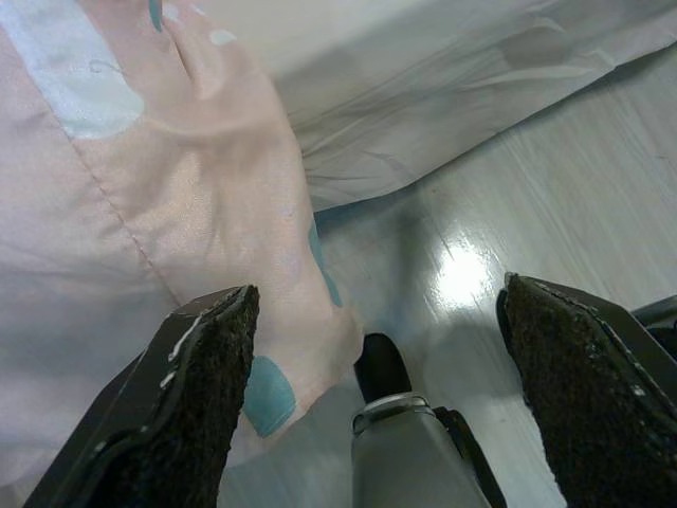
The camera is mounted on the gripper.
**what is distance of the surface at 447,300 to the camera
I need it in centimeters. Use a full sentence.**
The surface at 447,300 is at a depth of 63.7 cm.

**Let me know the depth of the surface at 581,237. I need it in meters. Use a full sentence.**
From the lens, the surface at 581,237 is about 0.642 m away.

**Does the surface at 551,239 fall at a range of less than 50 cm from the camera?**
No.

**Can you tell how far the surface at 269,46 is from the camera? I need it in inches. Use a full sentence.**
From the viewpoint of this photo, the surface at 269,46 is 8.8 in away.

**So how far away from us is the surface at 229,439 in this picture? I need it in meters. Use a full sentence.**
The camera sees the surface at 229,439 at a depth of 0.089 m.

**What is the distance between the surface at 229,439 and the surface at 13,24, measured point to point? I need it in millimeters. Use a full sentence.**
The vector from the surface at 229,439 to the surface at 13,24 has a length of 119 mm.

